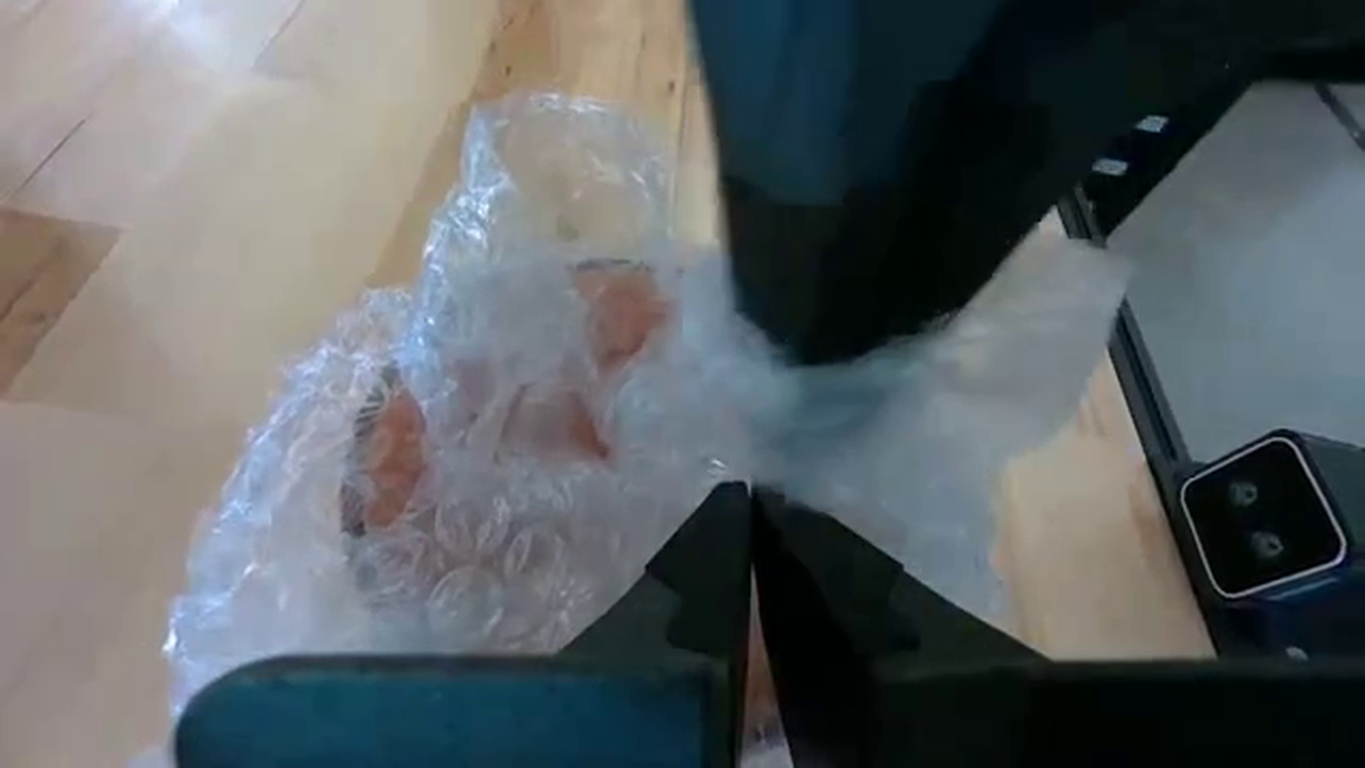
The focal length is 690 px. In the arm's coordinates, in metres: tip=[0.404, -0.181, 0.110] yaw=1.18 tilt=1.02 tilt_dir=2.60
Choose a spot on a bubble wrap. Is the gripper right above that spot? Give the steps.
Bubble wrap: at (566, 436)
Spot straight below the gripper: (640, 683)
Error right in the image ≈ -0.030 m
Error up in the image ≈ 0.017 m
Image right, in the arm's axes = (cos(yaw), sin(yaw)) = (cos(1.18), sin(1.18)) = (0.381, 0.925)
Image up, in the arm's axes = (-sin(yaw), cos(yaw)) = (-0.925, 0.381)
Move = error right × image right + error up × image up = -0.030 × (0.381, 0.925) + 0.017 × (-0.925, 0.381) = (-0.027, -0.021) m
Target = tip + move = (0.404, -0.181) + (-0.027, -0.021) = (0.377, -0.202) m
Distance to move = √((-0.027)² + (-0.021)²) = 0.034 m
Lined up (within 0.02 m)? 0.034 ≥ 0.02, so no
